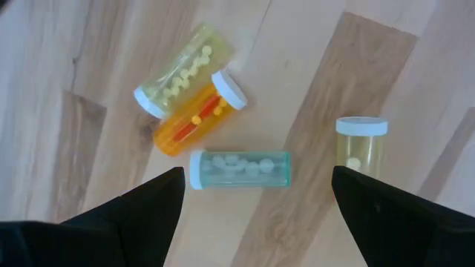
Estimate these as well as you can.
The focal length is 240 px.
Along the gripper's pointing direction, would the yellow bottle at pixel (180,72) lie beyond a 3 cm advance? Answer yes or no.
yes

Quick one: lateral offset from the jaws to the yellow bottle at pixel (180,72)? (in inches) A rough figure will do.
2 in left, more or less.

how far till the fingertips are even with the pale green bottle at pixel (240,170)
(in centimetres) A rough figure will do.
4 cm ahead.

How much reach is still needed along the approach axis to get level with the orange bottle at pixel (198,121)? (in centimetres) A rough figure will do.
6 cm ahead.

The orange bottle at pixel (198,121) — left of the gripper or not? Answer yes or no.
yes

